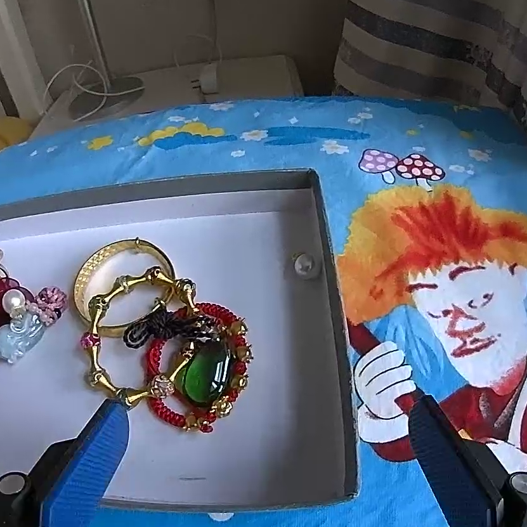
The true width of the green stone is 2.0 centimeters.
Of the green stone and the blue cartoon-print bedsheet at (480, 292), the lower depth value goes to the green stone.
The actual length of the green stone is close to 3.0 centimeters.
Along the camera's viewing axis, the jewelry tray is 22.6 centimeters out.
